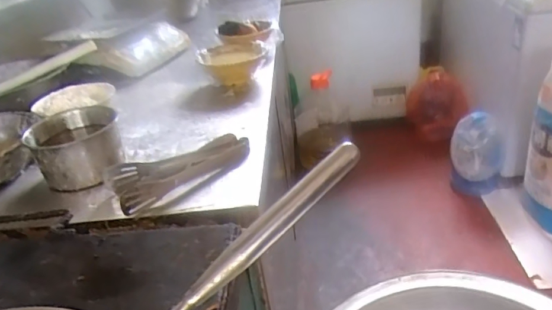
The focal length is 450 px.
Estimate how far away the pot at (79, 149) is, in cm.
74.6
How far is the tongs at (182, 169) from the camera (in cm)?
71.5
